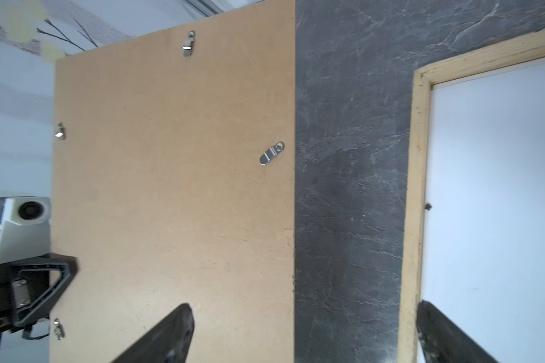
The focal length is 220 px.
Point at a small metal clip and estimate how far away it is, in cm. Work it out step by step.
Pixel: (188, 45)
Edges: (185, 56), (192, 31)
Size in pixels = √((192 - 185)² + (56 - 31)²) = 26 px
Physical size ≈ 2.4 cm
Depth = focal length · physical size / size in pixels = 220 · 2.4 / 26 = 20.3 cm
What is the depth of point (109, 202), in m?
0.246
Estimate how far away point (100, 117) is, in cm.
25.5
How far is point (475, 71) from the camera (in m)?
0.203
